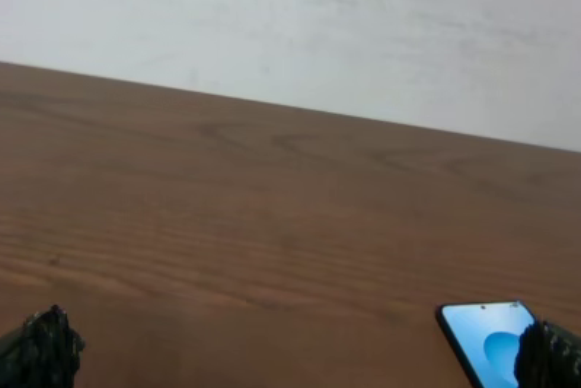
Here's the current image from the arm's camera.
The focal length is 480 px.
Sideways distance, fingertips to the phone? right: 13.4 cm
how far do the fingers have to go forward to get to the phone 18.7 cm
